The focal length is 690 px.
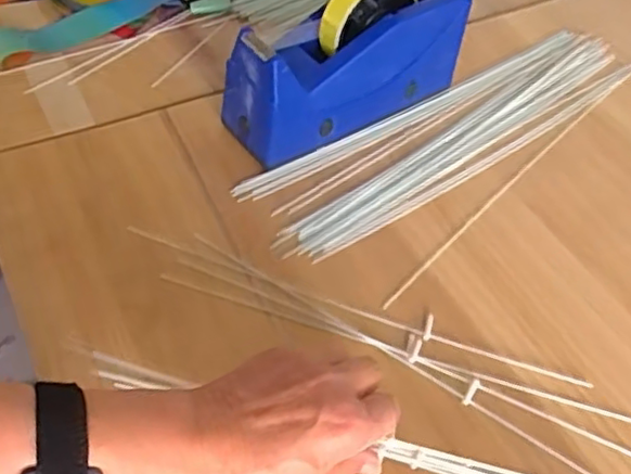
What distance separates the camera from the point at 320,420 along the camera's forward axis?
1.125 feet

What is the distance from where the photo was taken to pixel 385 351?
1.464ft

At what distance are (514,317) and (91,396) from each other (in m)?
0.287

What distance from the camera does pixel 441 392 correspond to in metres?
0.435

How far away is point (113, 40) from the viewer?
623 millimetres

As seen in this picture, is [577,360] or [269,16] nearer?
[577,360]

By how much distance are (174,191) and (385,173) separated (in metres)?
0.166

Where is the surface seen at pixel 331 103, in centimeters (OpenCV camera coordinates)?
(1.2, -10.2, 53.0)

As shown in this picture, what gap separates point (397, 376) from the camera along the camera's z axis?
17.14 inches

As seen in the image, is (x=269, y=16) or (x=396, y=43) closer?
(x=396, y=43)

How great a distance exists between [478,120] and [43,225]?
364mm

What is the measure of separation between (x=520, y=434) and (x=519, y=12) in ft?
1.523

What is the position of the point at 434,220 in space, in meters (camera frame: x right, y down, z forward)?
(0.089, -0.012, 0.527)

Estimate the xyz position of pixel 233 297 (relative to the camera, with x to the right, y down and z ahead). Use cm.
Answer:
(-5.5, 4.0, 46.1)

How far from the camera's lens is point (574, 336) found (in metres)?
0.474

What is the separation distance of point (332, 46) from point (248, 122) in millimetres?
86

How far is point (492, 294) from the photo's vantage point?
49.1cm

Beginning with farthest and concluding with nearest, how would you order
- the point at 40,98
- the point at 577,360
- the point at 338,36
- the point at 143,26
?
the point at 143,26, the point at 40,98, the point at 338,36, the point at 577,360

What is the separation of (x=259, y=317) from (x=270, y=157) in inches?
5.53

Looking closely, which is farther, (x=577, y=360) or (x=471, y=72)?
(x=471, y=72)

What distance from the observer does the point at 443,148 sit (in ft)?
1.897

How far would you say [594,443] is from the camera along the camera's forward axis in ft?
1.410

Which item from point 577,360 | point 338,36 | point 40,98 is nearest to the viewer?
point 577,360
